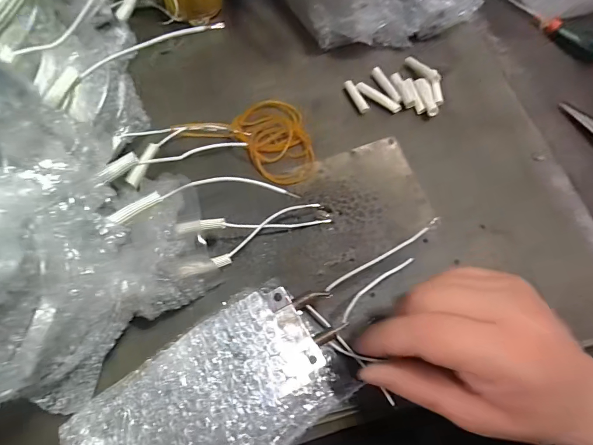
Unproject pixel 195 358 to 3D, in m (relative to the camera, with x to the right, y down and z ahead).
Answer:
(-0.062, 0.084, 0.202)

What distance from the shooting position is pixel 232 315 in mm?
215

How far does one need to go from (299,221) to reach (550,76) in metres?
0.280

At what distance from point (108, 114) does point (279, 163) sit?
0.132 m

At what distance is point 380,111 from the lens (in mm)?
328

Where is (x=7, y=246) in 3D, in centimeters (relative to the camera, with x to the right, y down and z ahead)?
(-10.4, 0.9, 11.6)

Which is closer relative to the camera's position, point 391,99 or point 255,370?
point 255,370

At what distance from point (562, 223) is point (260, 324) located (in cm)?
24.8

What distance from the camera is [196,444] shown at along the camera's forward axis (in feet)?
0.595

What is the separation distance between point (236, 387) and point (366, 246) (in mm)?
138

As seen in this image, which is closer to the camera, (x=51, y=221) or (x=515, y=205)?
(x=51, y=221)

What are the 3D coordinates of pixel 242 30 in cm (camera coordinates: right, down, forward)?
(-5.5, -18.7, 35.9)

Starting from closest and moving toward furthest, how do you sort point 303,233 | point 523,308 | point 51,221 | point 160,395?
1. point 51,221
2. point 523,308
3. point 160,395
4. point 303,233

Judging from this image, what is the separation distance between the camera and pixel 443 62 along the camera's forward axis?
0.360 meters

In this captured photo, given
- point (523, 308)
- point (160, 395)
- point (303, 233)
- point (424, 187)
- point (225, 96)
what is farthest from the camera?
point (225, 96)

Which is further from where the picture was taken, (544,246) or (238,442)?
(544,246)

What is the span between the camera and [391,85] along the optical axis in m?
0.336

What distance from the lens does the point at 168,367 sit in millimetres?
198

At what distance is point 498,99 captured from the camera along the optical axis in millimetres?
348

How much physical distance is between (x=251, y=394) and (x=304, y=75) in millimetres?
279

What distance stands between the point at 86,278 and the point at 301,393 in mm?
136

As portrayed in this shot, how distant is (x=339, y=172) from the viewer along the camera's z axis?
0.296 m

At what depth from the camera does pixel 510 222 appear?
0.296m
